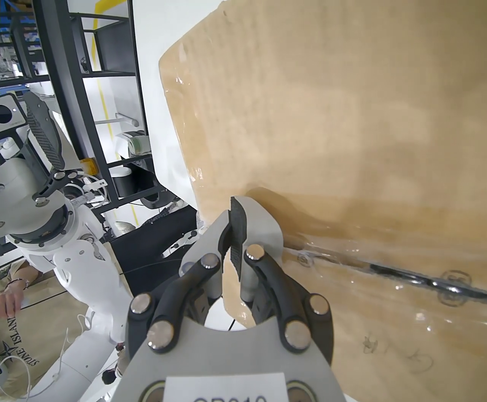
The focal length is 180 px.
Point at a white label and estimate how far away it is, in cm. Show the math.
Position in the image: (254, 387)
Endpoints: (164, 387), (286, 387)
Apparent span = 286 - 164 = 122 px
Physical span ≈ 3.2 cm
Distance = focal length * physical span / apparent span = 180 * 3.2 / 122 = 4.7 cm
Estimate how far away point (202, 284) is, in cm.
7.6
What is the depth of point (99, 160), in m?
0.535
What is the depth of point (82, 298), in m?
0.316
